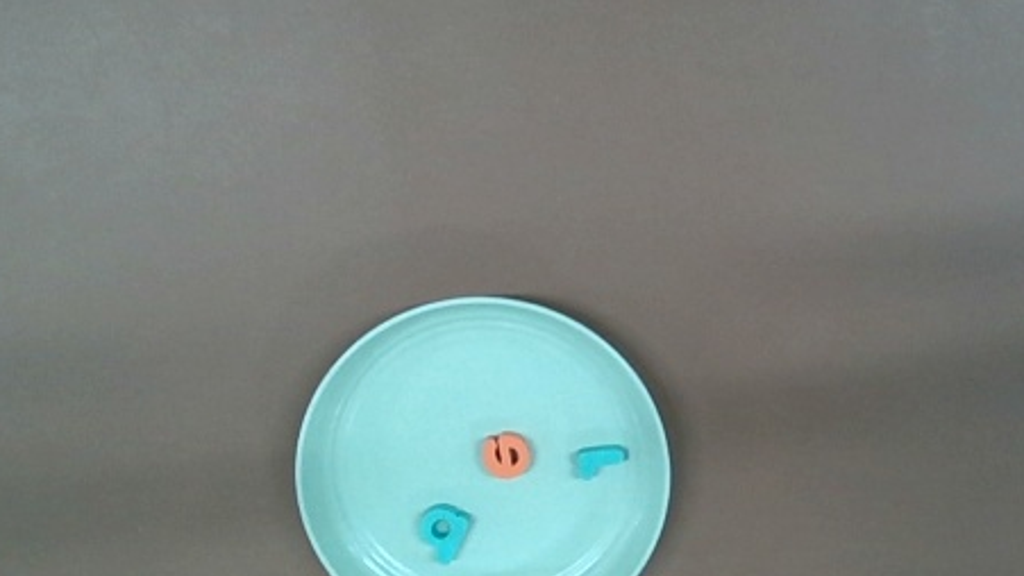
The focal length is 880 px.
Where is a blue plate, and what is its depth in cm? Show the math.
Location: (475, 558)
Endpoints: (298, 473), (668, 473)
Size in the image = 668 - 298 = 370 px
Physical size ~ 19.6 cm
Depth = focal length * physical size / size in the image = 880 * 19.6 / 370 = 46.6 cm
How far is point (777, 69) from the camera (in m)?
0.452
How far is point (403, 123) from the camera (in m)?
0.457
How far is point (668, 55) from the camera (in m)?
0.451
